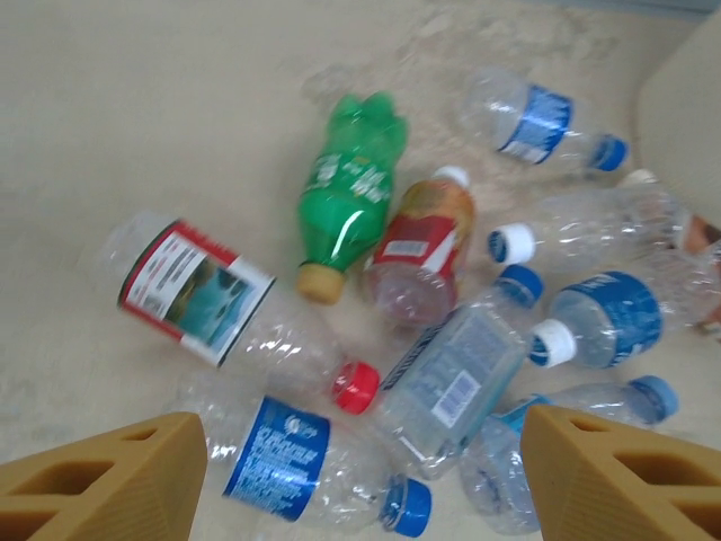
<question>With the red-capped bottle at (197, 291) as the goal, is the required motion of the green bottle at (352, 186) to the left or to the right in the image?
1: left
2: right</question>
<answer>1</answer>
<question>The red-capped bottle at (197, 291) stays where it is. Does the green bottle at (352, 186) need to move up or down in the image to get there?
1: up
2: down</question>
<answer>2</answer>
